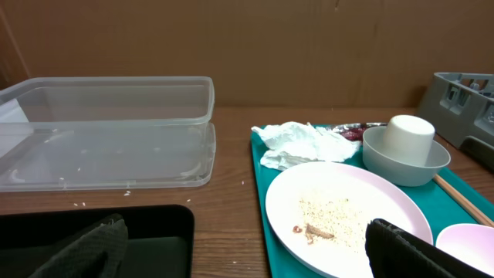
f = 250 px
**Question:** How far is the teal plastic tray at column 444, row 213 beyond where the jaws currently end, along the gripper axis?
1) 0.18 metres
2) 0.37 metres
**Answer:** 1)

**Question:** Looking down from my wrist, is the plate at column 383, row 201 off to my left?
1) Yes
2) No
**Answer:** 2)

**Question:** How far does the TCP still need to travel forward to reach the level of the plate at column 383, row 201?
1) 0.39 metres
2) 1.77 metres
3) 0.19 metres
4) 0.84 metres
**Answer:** 3)

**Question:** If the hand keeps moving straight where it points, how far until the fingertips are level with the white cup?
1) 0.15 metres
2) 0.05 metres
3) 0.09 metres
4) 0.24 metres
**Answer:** 4)

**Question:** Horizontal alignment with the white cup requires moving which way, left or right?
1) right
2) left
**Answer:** 1)

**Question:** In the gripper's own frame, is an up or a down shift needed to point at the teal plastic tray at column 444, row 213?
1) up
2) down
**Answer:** 2)

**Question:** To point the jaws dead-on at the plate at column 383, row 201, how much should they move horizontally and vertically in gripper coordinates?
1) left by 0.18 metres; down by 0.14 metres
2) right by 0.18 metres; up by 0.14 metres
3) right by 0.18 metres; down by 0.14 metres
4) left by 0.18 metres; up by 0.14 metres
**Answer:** 3)

